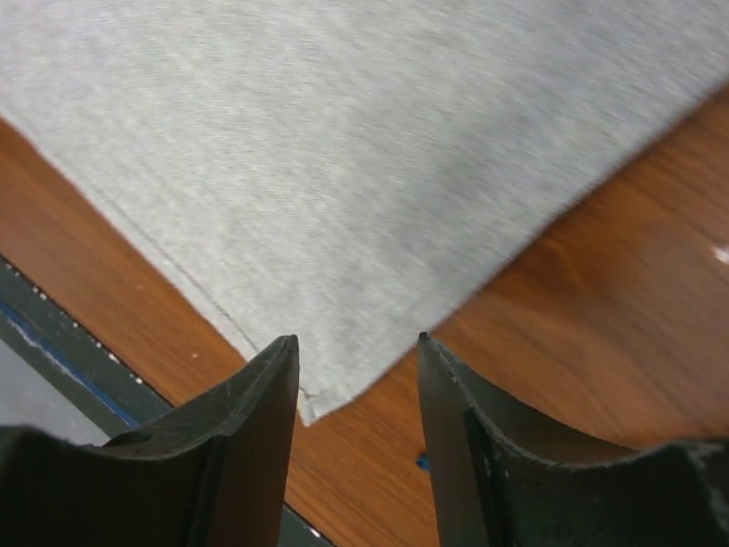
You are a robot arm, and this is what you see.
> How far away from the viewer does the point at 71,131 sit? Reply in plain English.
Estimated at 23.3 cm.
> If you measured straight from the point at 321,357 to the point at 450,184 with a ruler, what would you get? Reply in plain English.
Straight line: 10.9 cm.
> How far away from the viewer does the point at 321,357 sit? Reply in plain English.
The camera is 22.8 cm from the point at 321,357.
